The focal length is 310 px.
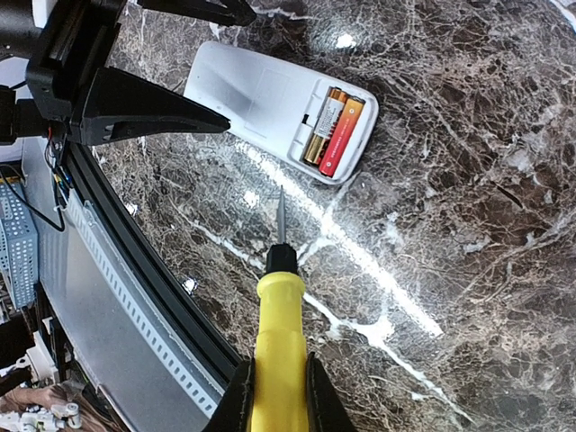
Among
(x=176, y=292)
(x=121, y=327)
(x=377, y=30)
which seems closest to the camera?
(x=377, y=30)

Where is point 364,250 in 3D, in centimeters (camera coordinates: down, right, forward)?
(2.0, 4.9, 17.3)

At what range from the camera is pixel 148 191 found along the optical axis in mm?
271

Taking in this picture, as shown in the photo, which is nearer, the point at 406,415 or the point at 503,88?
the point at 503,88

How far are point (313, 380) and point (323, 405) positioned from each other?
0.012 metres

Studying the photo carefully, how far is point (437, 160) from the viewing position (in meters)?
0.142

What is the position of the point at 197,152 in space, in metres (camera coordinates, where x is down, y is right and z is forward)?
(-0.049, -0.063, 0.228)

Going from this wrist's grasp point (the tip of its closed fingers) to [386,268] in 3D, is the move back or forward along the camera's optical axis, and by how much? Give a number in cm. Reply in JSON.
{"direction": "forward", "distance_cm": 7.4}

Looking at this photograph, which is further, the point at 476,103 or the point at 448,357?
the point at 448,357

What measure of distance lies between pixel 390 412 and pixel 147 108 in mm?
237

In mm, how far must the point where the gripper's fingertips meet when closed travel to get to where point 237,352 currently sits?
171

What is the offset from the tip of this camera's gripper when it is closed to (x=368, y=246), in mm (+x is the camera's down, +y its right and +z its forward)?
(-35, 51, 78)

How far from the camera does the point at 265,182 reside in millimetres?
201

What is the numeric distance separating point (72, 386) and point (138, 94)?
0.998 metres

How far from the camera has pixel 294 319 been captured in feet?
0.338

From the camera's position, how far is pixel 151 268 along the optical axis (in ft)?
0.951

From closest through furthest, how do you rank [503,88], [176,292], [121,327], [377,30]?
1. [503,88]
2. [377,30]
3. [176,292]
4. [121,327]

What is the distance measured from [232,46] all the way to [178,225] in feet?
0.498

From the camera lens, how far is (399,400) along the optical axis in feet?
0.572

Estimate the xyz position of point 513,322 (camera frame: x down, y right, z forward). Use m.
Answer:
(0.059, 0.130, 0.130)

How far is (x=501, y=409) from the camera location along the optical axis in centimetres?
13.6

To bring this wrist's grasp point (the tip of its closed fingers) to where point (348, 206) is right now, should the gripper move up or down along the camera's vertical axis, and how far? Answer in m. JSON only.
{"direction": "up", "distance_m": 0.058}

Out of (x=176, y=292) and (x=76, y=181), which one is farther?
(x=76, y=181)

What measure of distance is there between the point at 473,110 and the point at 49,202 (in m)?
0.608

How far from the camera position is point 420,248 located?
0.155 metres

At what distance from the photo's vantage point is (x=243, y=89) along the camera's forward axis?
17.6 cm

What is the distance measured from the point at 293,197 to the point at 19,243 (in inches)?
25.84
